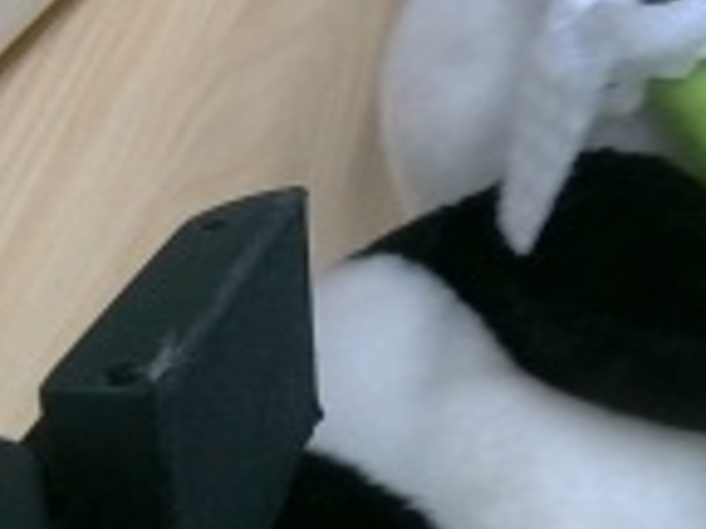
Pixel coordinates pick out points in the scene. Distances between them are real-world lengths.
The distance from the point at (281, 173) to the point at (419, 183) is 3.9 in.
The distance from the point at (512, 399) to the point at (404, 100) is 2.5 in.
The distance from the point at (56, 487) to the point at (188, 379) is 0.4 in.
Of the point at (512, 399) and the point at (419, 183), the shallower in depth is the point at (512, 399).
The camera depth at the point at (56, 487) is 2.9 in.
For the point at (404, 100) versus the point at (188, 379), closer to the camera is the point at (188, 379).
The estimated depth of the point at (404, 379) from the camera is 5.8 in.
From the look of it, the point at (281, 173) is 11.1 in from the camera.
